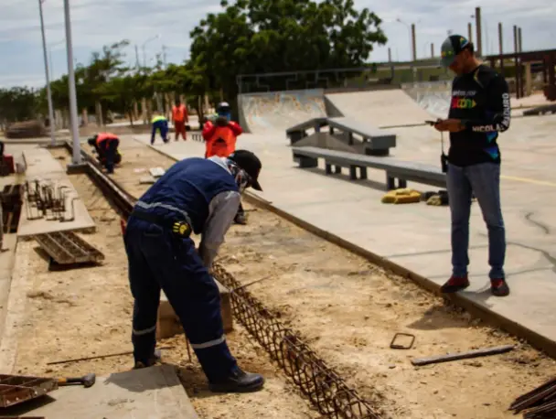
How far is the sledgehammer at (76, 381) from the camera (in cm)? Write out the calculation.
Edge pixels: (57, 385), (95, 379)
True span across the line of sight ≈ 23.1 cm
Span in the image = √((95 - 57)² + (385 - 379)²) = 38 px
Focal length ≈ 810 px
Distance from the camera = focal length · true span / span in the image = 810 · 23.1 / 38 = 492.4 cm
